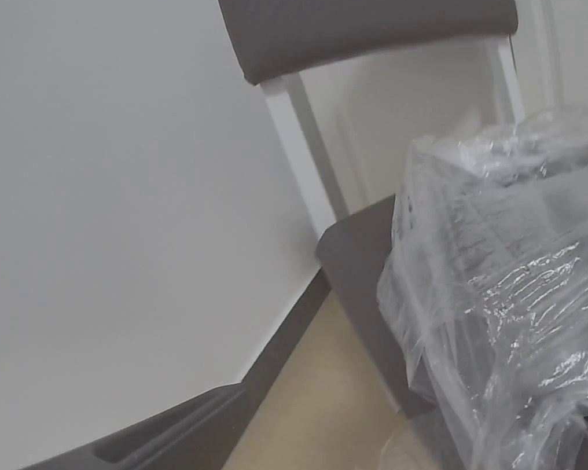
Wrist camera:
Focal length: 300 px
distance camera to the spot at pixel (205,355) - 24.3 inches.
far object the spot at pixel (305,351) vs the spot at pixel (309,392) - The spot at pixel (305,351).
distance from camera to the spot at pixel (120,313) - 19.7 inches.
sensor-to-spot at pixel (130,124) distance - 21.3 inches.
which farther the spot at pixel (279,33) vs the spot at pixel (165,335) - The spot at pixel (165,335).
